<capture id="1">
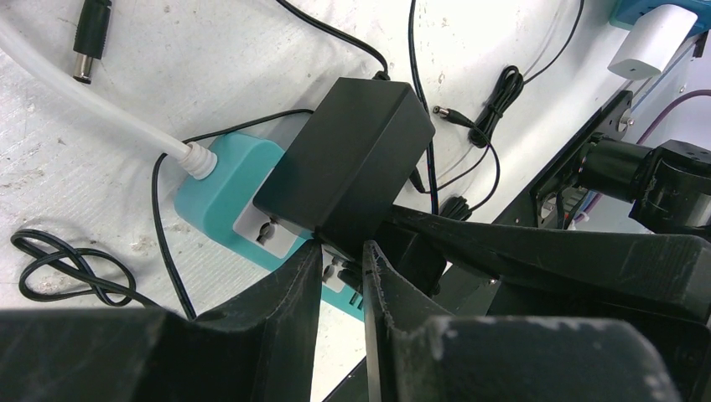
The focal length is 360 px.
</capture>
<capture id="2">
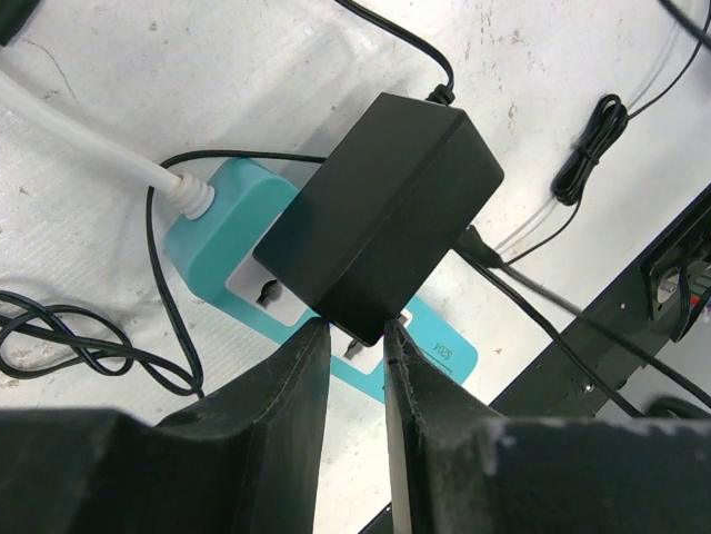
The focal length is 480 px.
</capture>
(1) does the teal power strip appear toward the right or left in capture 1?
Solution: left
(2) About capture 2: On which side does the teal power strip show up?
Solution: left
